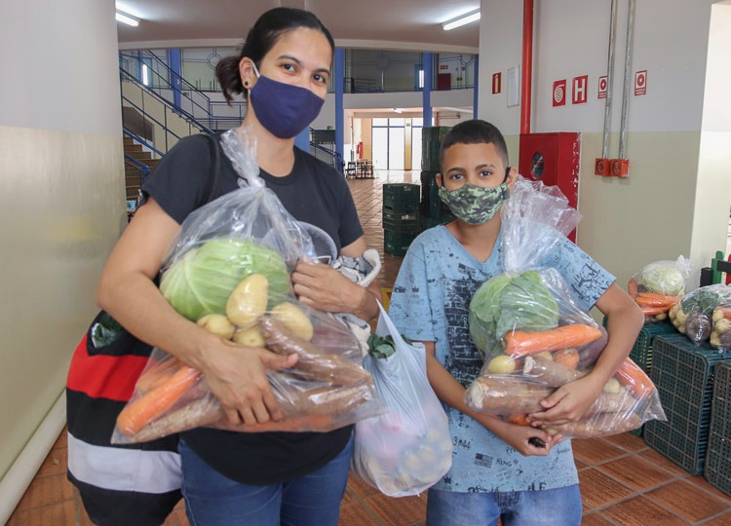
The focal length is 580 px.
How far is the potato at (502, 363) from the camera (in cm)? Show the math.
Endpoints: (486, 364), (516, 364)
Physical size: about 6.0 cm
Size in the image = 516 - 486 = 30 px
Depth = focal length * physical size / size in the image = 580 * 6.0 / 30 = 116.0 cm
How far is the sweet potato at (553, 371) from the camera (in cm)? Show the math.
Endpoints: (524, 358), (575, 380)
Physical size: about 10.9 cm
Size in the image = sqrt((575 - 524)^2 + (380 - 358)^2) = 56 px
Depth = focal length * physical size / size in the image = 580 * 10.9 / 56 = 112.9 cm
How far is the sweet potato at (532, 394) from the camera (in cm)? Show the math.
Endpoints: (465, 395), (632, 396)
Physical size: about 32.6 cm
Size in the image = sqrt((632 - 465)^2 + (396 - 395)^2) = 167 px
Depth = focal length * physical size / size in the image = 580 * 32.6 / 167 = 113.2 cm
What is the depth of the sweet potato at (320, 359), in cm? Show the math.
Endpoints: (261, 321), (372, 383)
Physical size: about 20.9 cm
Size in the image = sqrt((372 - 261)^2 + (383 - 321)^2) = 127 px
Depth = focal length * physical size / size in the image = 580 * 20.9 / 127 = 95.4 cm
